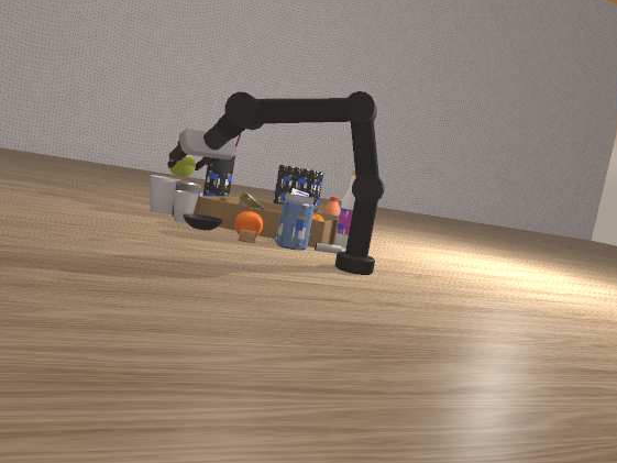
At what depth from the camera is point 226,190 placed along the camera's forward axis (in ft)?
5.322

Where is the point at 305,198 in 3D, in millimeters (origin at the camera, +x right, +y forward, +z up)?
(-8, 1213, 84)

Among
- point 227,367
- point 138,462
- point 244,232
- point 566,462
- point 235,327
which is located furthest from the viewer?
point 244,232

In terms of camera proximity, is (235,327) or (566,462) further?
(235,327)

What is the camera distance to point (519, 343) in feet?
2.387

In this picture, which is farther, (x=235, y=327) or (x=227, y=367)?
(x=235, y=327)

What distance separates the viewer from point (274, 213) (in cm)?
135.2

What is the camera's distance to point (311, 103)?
1.003 metres

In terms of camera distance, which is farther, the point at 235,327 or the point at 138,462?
the point at 235,327

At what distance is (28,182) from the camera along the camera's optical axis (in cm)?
168.9

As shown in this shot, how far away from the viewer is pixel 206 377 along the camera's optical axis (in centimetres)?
44.2

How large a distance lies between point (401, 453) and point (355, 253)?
702mm

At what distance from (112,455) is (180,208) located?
3.579 ft

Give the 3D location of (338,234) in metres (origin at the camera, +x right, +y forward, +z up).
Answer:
(0.088, 1.420, -0.009)

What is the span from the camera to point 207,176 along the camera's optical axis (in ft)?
5.297

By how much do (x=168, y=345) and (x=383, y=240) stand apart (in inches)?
53.80

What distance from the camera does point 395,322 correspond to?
725mm

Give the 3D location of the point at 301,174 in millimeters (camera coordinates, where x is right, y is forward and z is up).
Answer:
(-23, 1662, 199)

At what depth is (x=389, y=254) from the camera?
1.446 m

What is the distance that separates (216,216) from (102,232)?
1.363 ft

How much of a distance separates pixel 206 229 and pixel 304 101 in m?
0.473

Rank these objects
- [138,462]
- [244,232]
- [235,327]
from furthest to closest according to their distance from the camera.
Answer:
[244,232], [235,327], [138,462]

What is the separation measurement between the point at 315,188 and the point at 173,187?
0.471 metres
